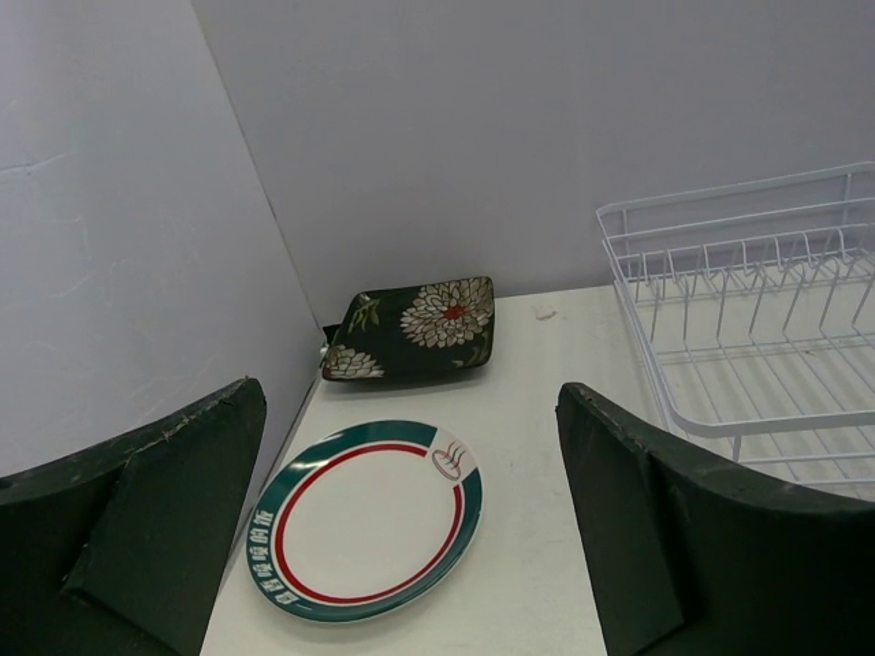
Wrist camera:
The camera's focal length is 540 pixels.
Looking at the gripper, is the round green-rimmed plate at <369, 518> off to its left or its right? Pretty sure it's left.
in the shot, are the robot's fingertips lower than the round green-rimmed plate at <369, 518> No.
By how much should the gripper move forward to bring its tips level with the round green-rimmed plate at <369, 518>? About 81 mm.
